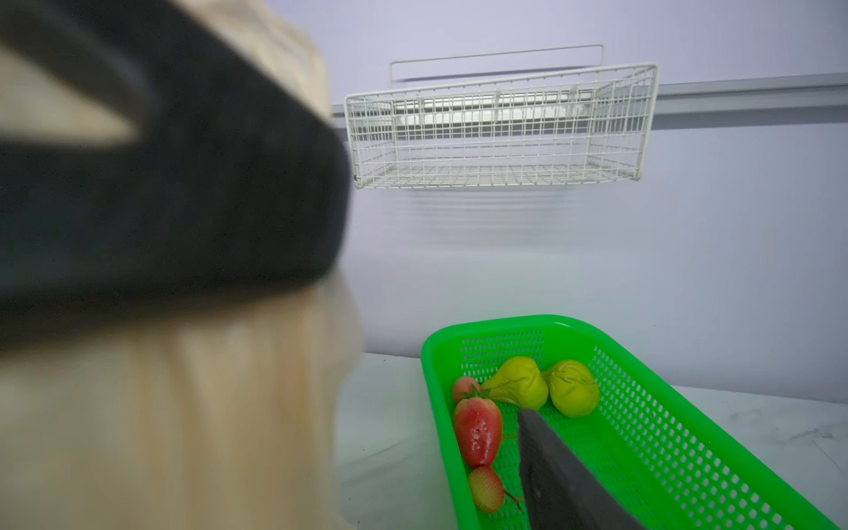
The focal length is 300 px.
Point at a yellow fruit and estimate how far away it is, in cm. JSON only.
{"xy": [575, 394], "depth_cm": 38.5}
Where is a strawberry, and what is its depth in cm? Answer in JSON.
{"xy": [478, 420], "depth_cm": 35.7}
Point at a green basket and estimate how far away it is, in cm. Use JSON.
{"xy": [664, 459], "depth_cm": 31.8}
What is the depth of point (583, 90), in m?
0.365
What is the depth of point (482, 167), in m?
0.431
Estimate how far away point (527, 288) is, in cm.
48.1
